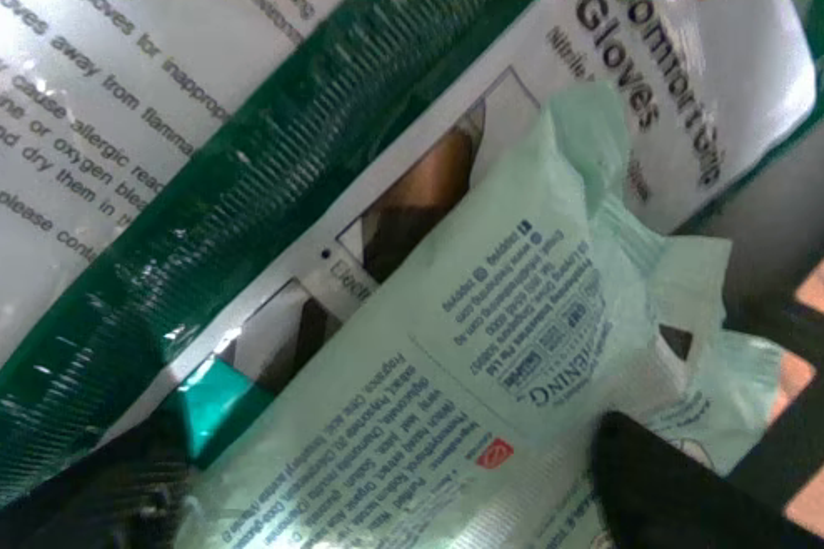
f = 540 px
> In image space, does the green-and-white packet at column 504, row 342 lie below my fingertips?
nope
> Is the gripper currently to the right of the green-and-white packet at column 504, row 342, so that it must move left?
nope
